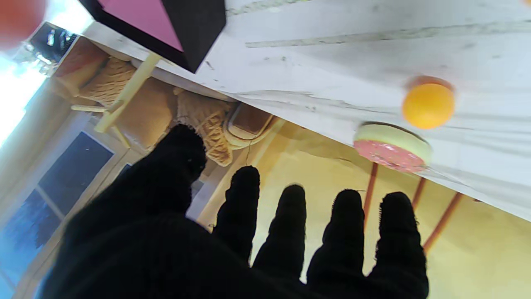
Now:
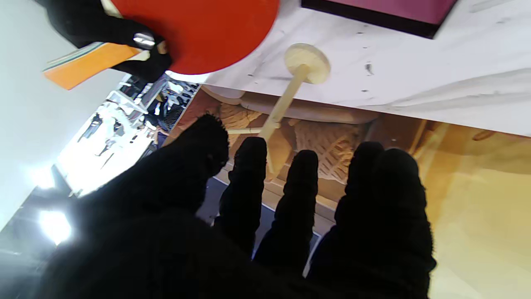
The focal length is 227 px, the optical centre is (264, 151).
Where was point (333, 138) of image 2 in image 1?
[208, 112]
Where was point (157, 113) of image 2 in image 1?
[50, 44]
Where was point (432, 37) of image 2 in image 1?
[195, 71]
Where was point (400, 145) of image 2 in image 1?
[255, 126]
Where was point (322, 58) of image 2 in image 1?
hidden
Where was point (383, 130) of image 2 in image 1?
[247, 110]
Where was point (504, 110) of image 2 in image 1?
[297, 114]
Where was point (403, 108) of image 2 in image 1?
[246, 99]
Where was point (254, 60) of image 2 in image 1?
hidden
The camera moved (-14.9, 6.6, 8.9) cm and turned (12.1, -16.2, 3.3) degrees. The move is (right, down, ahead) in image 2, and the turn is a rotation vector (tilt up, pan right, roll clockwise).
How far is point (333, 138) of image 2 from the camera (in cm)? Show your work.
Match in image 1: (208, 112)
Lens distortion: small
Corrected for the turn = (208, 112) rotated by (-12.1, 16.2, -3.3) degrees = (273, 162)
Disparity in x = 273 - 333 = -60 px
Pixels from centre = 273 - 264 = 9 px
Depth = (focal length × move right - pixels from centre × move ahead) / disparity = (227 × (-14.9) - 9 × 8.9) / (-60) = (-3382.3 - 80.1) / (-60) = -3462.4 / (-60) = 57.7 cm
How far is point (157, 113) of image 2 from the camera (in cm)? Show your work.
Match in image 1: (50, 44)
Lens distortion: small
Corrected for the turn = (50, 44) rotated by (-12.1, 16.2, -3.3) degrees = (153, 119)
Disparity in y = 119 - 113 = 6 px, too small to triangulate
Estimated depth ≈ 374.8 cm
